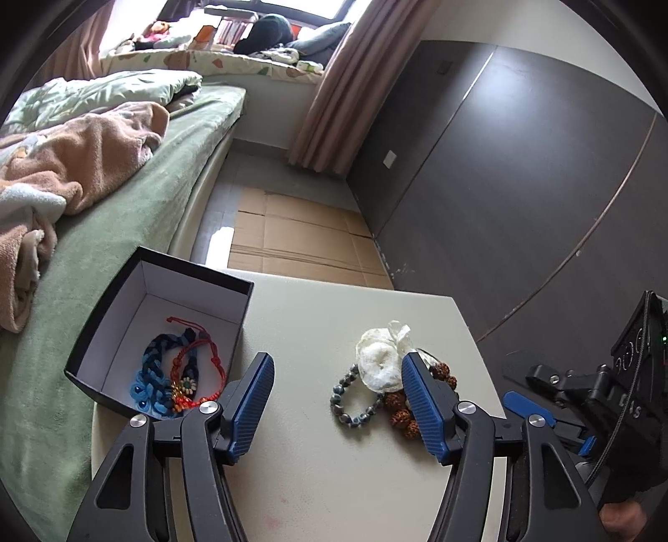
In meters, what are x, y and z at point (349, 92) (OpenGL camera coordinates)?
(0.073, 1.086, -1.106)

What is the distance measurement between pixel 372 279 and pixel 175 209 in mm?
823

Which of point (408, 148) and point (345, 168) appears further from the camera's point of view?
point (345, 168)

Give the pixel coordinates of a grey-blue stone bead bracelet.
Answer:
[353, 396]

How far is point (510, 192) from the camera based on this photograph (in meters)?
0.594

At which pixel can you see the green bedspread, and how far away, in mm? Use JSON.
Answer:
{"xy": [125, 234], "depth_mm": 218}

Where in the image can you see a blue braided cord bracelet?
(153, 375)

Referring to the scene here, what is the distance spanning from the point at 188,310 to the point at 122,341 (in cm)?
6.8

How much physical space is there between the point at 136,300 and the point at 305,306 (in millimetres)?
166

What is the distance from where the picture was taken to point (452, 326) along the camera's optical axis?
334mm

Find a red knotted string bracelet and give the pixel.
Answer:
(201, 367)

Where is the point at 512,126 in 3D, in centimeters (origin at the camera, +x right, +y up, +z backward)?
(57.0, 52.8, -55.3)

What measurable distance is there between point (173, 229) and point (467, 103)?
3.533 ft

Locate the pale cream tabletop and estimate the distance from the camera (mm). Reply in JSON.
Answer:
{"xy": [317, 480], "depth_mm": 154}

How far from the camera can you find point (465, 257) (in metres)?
0.751

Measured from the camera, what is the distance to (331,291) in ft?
0.952

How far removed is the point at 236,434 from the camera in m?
0.066

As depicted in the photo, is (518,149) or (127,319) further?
(518,149)

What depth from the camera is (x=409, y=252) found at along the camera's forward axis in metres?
1.015

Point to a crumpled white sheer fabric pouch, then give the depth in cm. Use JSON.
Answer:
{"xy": [382, 355], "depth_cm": 23.2}

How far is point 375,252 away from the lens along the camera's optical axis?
1209mm

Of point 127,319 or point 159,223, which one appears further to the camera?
point 159,223

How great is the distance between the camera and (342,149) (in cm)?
142.7
